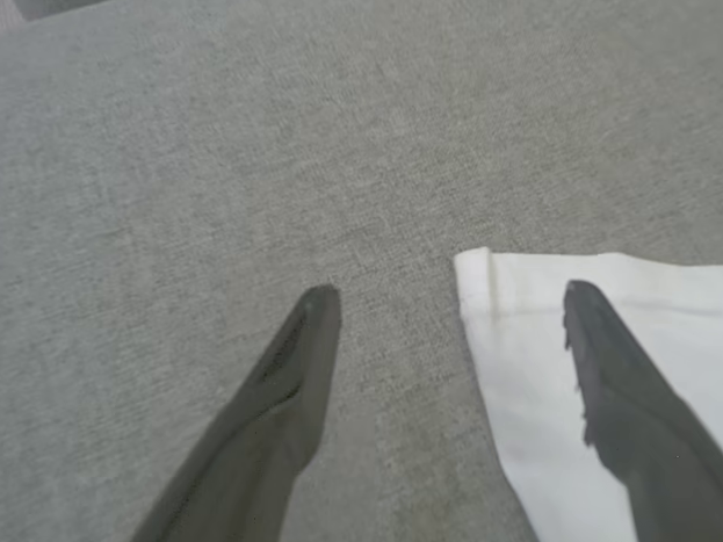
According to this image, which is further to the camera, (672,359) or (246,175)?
(246,175)

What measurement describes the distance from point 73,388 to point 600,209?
13.8 cm

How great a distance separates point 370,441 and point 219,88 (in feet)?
0.350

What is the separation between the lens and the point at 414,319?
0.461 feet

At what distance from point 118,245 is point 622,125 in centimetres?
14.1

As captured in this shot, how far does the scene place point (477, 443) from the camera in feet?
0.432

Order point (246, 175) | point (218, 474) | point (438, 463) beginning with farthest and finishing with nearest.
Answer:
point (246, 175), point (438, 463), point (218, 474)

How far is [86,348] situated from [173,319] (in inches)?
0.79

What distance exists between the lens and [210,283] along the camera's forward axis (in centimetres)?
14.6

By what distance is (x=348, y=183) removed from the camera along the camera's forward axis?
153 mm

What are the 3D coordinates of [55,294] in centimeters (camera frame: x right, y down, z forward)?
(-7.2, 0.5, 14.6)

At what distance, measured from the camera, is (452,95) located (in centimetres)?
16.2

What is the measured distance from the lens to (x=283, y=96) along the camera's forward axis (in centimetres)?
16.5

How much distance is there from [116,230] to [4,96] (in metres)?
0.060

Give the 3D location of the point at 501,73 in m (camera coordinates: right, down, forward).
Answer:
(0.042, -0.060, 0.165)

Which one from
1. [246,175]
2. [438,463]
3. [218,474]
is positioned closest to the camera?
[218,474]

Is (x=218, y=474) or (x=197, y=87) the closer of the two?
(x=218, y=474)

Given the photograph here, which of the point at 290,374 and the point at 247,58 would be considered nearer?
the point at 290,374

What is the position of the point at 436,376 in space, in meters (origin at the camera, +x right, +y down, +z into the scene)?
(0.018, 0.025, 0.136)

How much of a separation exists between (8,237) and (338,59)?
0.098 meters

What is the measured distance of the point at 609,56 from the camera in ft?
0.545

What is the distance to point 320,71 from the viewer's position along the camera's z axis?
0.169m

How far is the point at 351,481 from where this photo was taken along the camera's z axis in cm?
13.0
